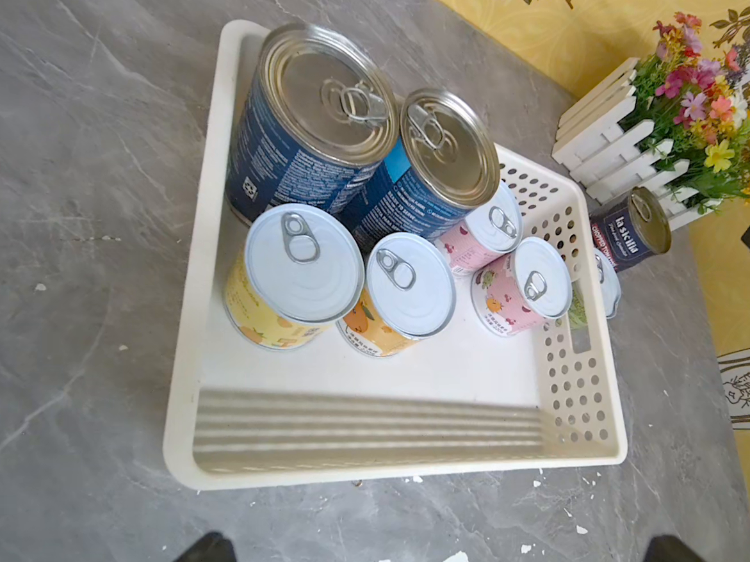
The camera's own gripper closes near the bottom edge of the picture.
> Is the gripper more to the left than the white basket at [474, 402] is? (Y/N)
Y
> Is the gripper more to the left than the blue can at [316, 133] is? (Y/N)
N
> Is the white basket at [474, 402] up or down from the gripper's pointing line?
down
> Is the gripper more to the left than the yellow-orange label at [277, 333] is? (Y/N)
N
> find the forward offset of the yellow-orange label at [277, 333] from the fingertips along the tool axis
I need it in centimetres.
17.7
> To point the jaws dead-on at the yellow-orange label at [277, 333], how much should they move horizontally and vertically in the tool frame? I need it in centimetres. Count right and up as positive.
-9.8, -4.5
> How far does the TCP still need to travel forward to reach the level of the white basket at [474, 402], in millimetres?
253
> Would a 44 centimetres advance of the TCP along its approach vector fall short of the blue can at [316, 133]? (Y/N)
N
